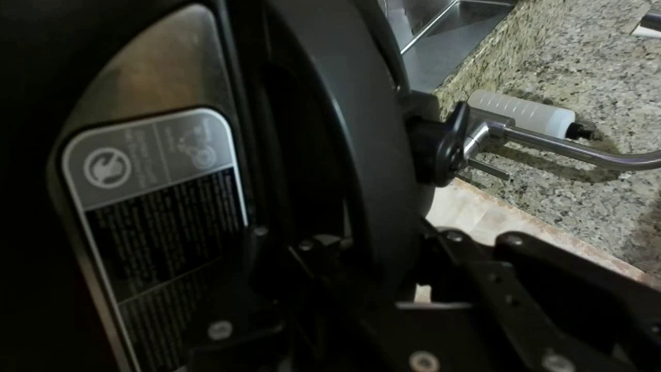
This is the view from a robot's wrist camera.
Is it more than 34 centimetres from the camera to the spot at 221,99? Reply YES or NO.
NO
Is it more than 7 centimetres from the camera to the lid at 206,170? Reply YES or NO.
YES
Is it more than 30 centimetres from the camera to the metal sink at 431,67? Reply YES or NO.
YES
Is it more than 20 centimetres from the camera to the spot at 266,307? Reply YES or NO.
NO
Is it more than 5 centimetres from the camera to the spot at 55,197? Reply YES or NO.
YES
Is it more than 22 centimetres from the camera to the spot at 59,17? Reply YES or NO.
NO
